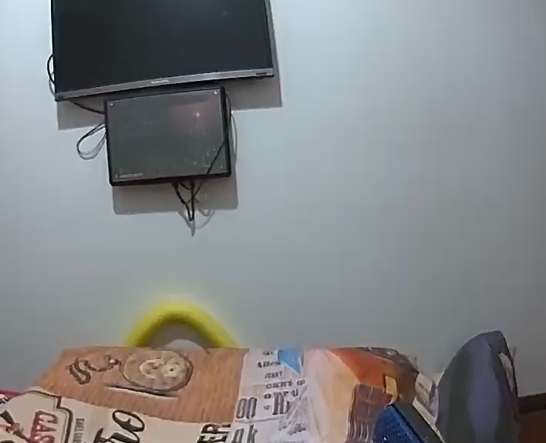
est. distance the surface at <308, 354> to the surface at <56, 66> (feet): 4.0
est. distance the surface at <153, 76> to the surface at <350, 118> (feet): 2.1
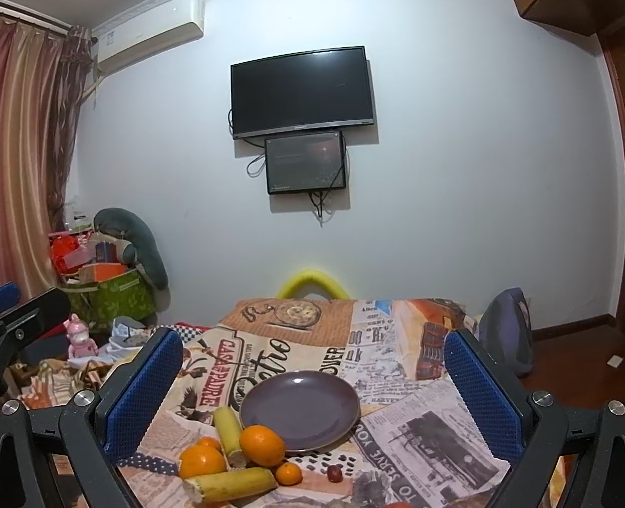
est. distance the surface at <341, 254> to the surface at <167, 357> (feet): 4.9
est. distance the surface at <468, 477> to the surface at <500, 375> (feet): 1.2
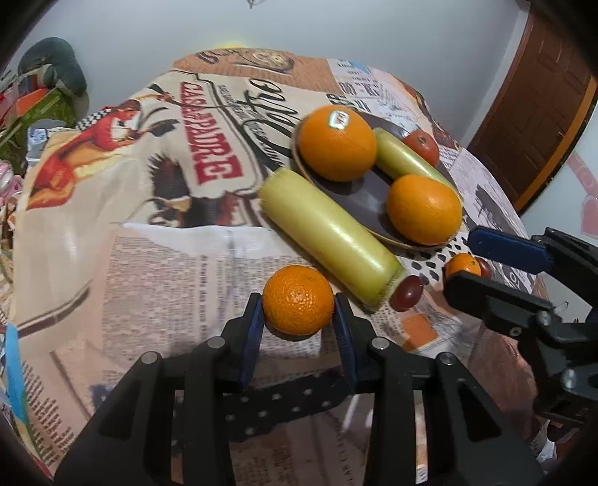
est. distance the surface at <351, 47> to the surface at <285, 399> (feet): 4.8
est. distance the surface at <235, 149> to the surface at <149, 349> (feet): 0.5
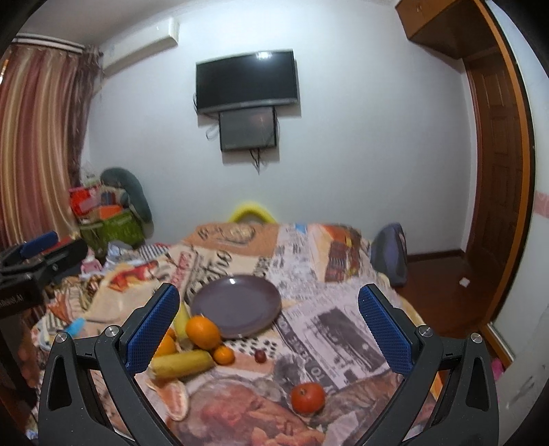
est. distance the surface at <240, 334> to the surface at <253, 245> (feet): 1.4
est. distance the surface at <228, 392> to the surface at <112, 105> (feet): 7.4
